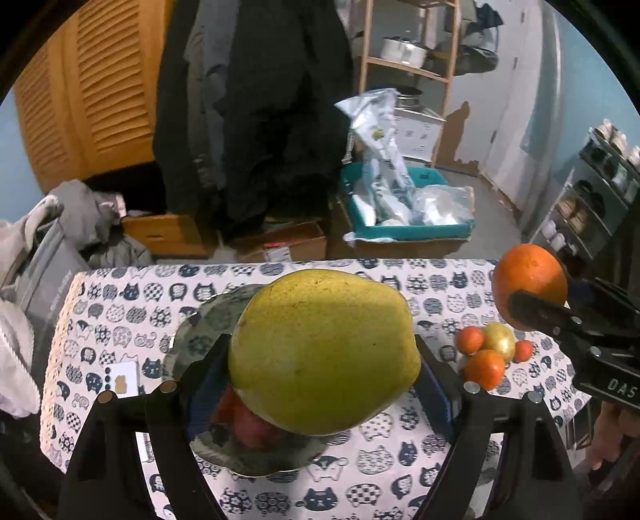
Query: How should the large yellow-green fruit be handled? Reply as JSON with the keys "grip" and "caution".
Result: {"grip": "Hold it gently on both sides around its middle", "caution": "Avoid squeezing hard, as the fruit could bruise or slip"}
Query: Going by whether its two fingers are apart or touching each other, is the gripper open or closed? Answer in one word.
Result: Open
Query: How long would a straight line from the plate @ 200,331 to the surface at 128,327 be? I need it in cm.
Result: 14.3
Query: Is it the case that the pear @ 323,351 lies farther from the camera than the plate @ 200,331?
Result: no
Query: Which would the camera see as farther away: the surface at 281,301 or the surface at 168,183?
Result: surface at 168,183
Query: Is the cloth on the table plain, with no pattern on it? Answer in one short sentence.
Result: No, it is printed with small cat designs.
